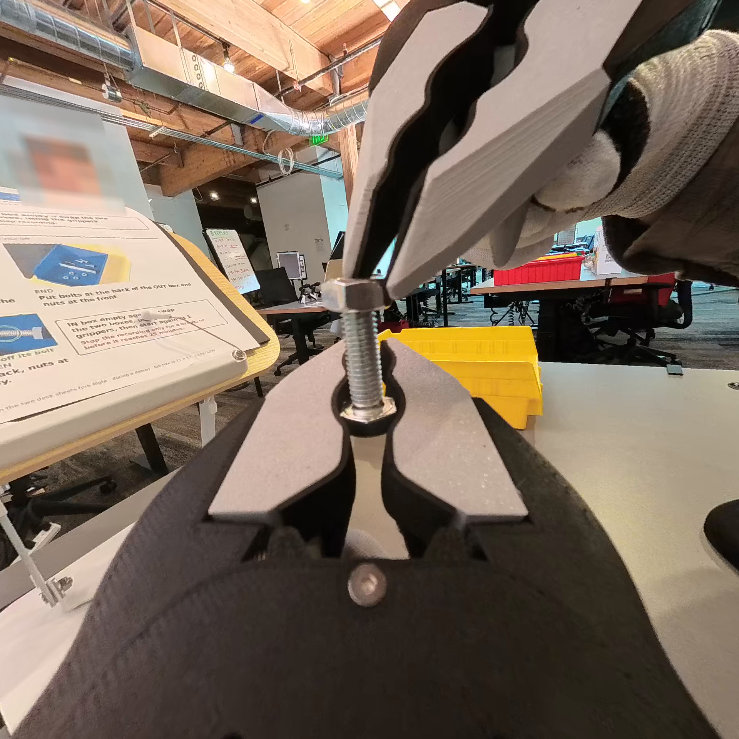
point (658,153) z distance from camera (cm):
14.2
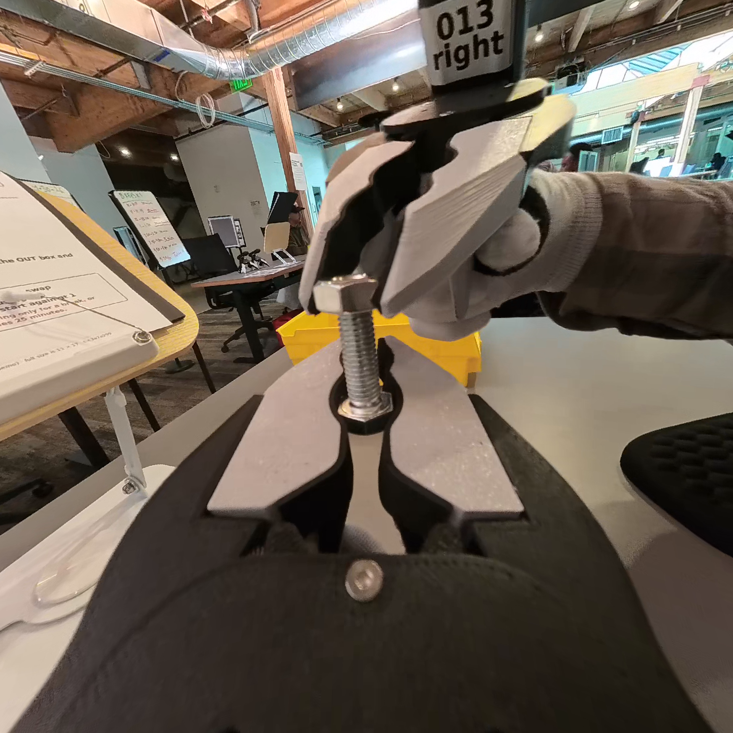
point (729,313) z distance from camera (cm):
19.4
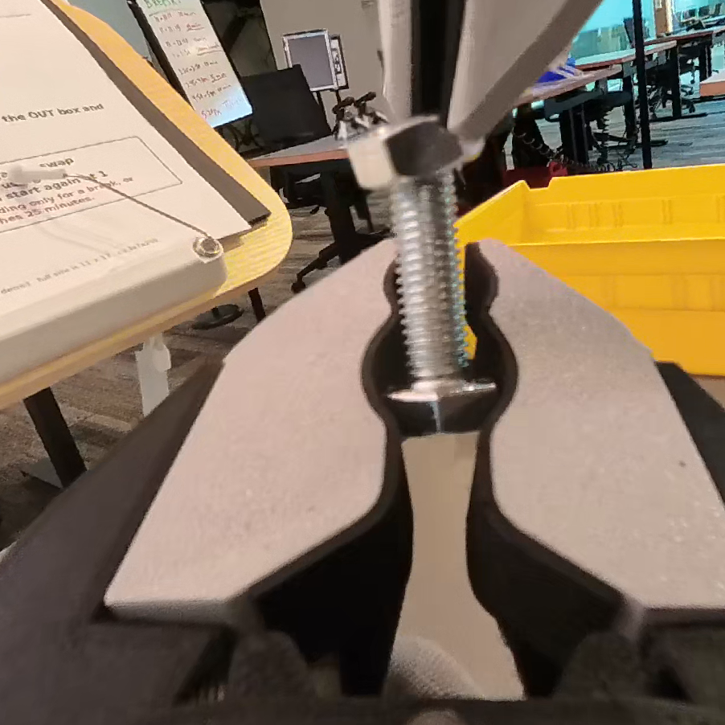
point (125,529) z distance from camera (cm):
7.6
